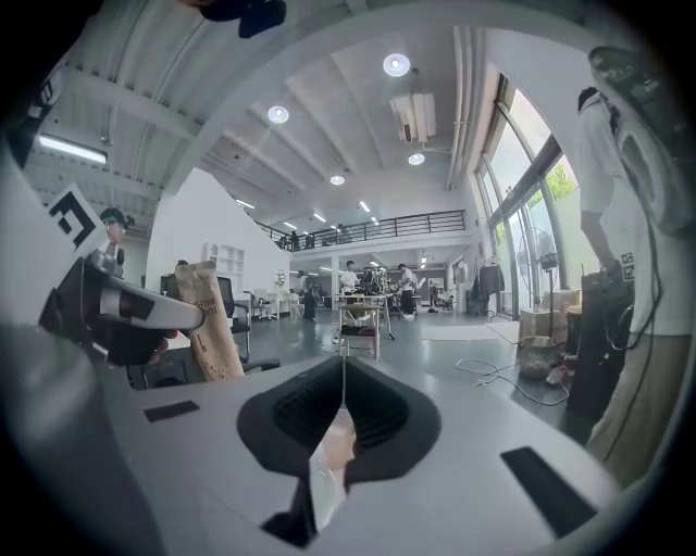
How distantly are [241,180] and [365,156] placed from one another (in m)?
5.342

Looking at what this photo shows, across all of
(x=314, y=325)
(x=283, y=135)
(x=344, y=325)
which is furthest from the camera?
(x=283, y=135)

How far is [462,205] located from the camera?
4.731m

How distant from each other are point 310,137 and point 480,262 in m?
6.709

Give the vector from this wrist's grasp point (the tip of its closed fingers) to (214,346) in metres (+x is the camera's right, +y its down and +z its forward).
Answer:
(-0.145, 0.030, 0.044)

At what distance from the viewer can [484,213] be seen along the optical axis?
11.989ft

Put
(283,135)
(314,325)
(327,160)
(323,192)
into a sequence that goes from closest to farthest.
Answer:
(314,325) → (283,135) → (327,160) → (323,192)

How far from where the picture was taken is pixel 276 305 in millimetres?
4464

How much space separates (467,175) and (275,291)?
6890 mm

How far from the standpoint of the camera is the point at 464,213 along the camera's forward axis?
4645mm

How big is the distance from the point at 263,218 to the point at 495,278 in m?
9.980

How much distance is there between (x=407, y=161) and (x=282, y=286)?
6300 millimetres

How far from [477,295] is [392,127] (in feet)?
17.909

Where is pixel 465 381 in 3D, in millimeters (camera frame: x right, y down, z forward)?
(1020, 914, 1080)

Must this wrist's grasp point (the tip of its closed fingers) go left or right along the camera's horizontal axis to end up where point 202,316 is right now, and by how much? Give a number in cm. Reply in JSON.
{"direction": "left", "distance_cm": 15.7}

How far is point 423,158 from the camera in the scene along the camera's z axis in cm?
413.8

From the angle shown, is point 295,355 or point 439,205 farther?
point 439,205

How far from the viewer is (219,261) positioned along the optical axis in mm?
3214

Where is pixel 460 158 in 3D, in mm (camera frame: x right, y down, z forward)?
(3217, -3337, 3512)

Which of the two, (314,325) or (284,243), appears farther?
(284,243)

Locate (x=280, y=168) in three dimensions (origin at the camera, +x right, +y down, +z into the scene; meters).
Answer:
(-2.693, -4.301, 5.673)

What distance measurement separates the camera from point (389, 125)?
3.828m

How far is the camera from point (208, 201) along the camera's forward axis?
2.986 meters

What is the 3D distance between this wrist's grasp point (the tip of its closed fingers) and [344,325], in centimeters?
152.2

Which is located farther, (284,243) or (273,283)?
(284,243)

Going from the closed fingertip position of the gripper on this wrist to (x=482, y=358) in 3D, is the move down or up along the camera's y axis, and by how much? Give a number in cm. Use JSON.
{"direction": "down", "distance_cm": 88.9}

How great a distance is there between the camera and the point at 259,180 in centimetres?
615.1
